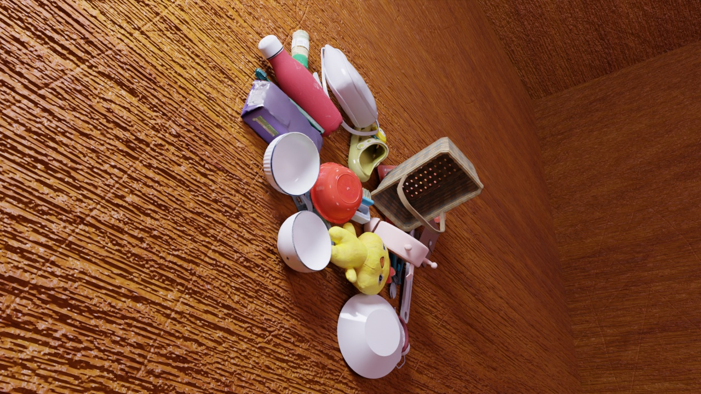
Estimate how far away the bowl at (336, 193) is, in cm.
102.8
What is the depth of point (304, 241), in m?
0.895
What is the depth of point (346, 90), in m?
1.182
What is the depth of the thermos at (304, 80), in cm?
106.0
